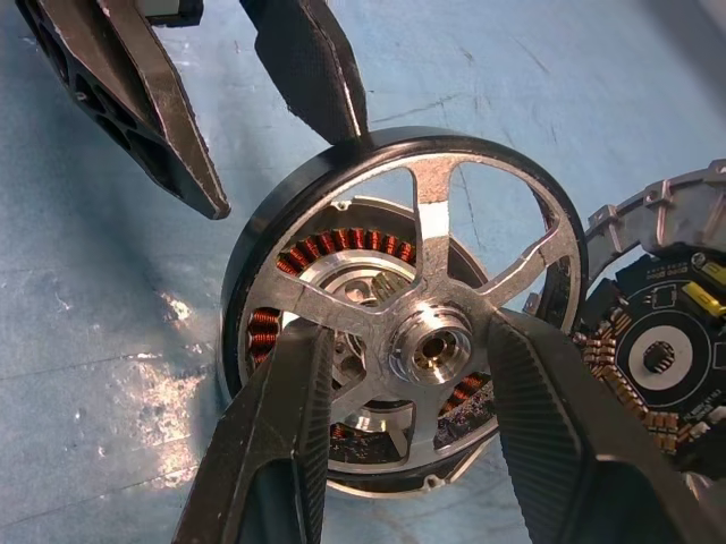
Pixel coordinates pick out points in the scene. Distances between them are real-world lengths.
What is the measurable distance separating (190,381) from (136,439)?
0.023 metres

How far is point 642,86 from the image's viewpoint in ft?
1.169

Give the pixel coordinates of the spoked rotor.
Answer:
(414, 313)

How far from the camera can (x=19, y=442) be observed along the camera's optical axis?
0.126 m

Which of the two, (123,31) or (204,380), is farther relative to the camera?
(204,380)

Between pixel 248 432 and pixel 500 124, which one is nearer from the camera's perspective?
pixel 248 432

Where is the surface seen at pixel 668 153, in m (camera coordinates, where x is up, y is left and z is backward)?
(0.087, -0.227, -0.323)

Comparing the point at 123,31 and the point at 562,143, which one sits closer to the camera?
the point at 123,31

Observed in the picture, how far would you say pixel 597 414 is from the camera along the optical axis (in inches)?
2.47

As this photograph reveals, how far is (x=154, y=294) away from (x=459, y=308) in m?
0.112

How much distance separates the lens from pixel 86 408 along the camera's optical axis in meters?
0.135

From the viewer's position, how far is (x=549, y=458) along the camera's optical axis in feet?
0.218

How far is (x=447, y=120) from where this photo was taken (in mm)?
251

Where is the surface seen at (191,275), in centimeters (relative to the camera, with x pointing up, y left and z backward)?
(-0.1, 6.1, -16.4)

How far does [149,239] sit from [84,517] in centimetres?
9.0

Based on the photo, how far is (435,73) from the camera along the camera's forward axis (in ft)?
0.876

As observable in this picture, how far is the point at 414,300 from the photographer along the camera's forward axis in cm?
9.3

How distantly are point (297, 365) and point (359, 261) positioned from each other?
0.043 m
